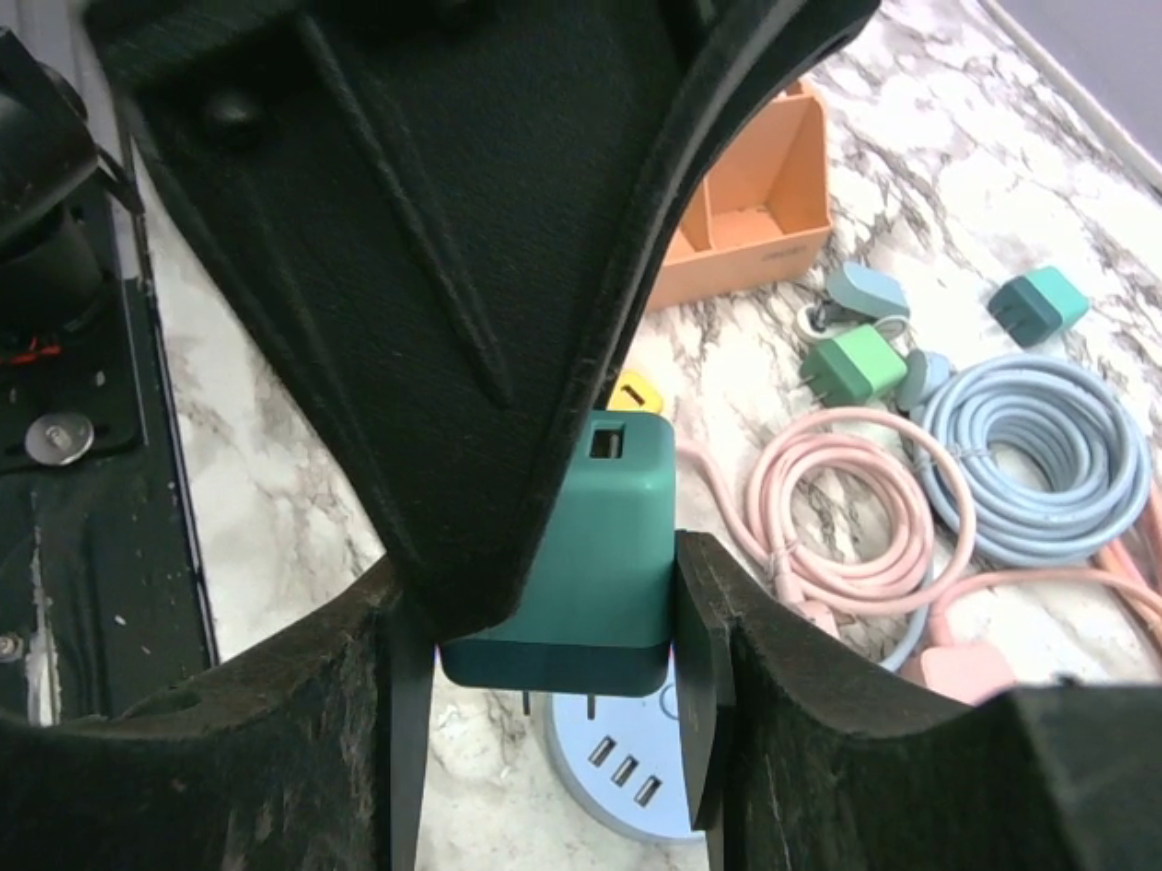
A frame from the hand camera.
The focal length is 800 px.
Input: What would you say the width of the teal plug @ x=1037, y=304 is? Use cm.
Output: Around 5.1 cm across.
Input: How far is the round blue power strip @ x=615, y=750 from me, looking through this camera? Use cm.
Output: The round blue power strip @ x=615, y=750 sits about 32.9 cm away.
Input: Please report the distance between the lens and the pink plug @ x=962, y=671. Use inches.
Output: Estimated at 14.6 in.
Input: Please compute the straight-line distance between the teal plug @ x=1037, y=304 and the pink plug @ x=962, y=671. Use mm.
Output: ~256 mm
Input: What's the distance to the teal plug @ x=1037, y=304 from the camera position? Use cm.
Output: 49.9 cm or so.
